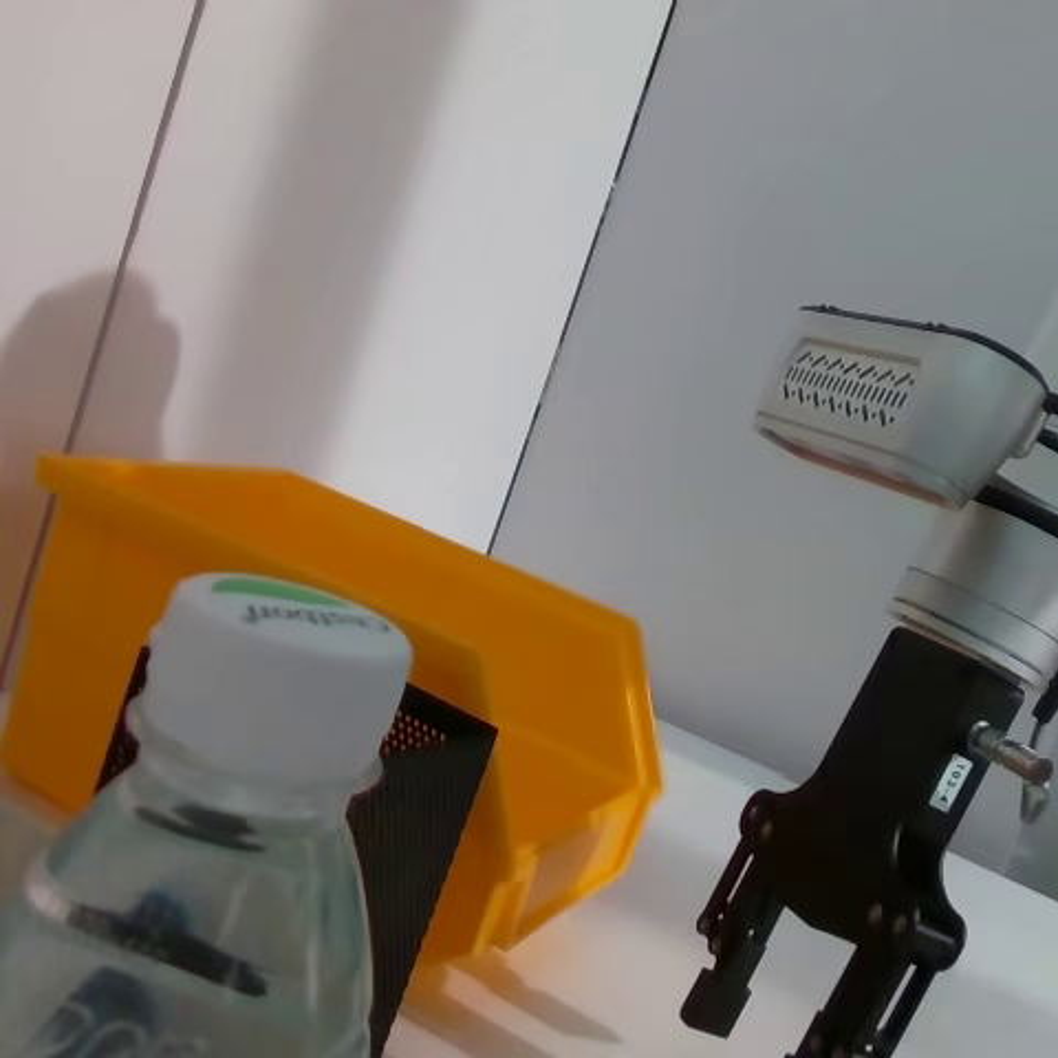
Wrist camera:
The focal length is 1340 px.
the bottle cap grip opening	3 cm.
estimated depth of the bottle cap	16 cm.
